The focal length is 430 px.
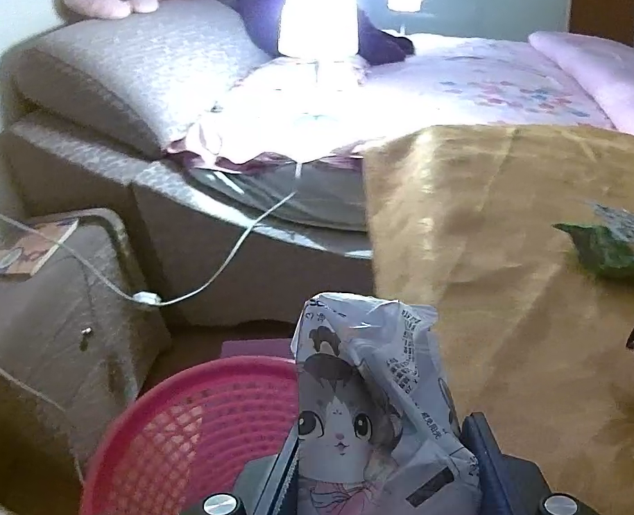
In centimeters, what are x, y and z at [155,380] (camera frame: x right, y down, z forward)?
(-41.8, 29.4, 99.9)

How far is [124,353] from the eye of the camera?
90.4cm

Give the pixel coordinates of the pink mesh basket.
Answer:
(180, 435)

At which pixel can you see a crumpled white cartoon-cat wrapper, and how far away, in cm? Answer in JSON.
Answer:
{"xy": [373, 423], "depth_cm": 10.1}

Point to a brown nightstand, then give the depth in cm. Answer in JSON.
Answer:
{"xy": [32, 331], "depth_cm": 64.8}

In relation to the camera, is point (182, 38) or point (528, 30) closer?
point (182, 38)

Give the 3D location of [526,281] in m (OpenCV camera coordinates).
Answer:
(0.128, 0.012, 0.241)

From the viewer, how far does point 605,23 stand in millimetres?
2809

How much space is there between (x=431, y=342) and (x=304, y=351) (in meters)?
0.04

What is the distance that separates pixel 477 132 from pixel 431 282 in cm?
26.5

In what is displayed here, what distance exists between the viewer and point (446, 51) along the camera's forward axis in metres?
1.73

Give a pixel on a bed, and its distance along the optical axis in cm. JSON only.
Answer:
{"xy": [456, 76], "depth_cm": 129.0}

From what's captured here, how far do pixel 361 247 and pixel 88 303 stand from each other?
583mm

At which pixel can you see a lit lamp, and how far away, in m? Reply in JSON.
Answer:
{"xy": [318, 16], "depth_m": 0.794}

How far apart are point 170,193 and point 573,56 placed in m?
1.46

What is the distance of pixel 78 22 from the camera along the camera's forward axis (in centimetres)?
95.6

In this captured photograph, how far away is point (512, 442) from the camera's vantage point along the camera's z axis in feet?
0.52

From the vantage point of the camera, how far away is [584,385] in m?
0.18

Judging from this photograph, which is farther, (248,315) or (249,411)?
(248,315)

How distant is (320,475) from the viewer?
9.1 centimetres

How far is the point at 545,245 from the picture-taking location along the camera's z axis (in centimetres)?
27.0

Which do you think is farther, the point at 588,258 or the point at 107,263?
the point at 107,263
